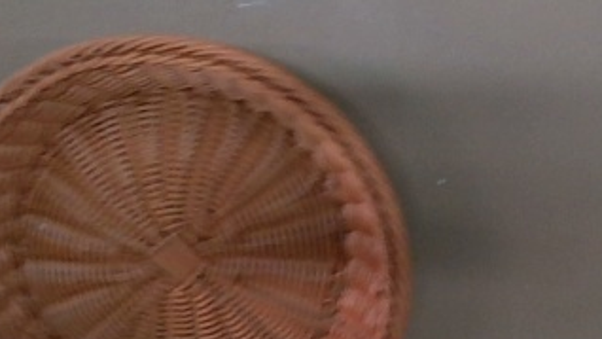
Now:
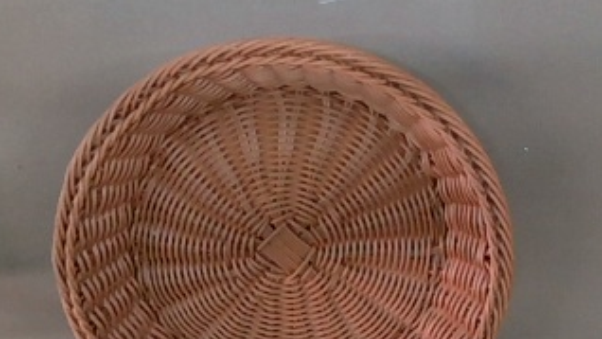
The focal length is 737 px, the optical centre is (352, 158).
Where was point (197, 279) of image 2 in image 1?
[84, 280]
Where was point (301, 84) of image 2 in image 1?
[207, 88]
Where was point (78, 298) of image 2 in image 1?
out of view
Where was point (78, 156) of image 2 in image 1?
out of view
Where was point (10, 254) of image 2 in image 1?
out of view
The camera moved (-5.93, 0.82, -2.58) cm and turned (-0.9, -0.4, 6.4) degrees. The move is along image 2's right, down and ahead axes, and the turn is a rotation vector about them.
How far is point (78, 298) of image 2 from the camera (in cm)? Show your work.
Same point in image 1: out of view, so can't triangulate
Depth by eye ~ 48.0 cm
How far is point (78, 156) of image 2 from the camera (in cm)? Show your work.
Same point in image 1: out of view, so can't triangulate
Depth by eye ~ 45.6 cm
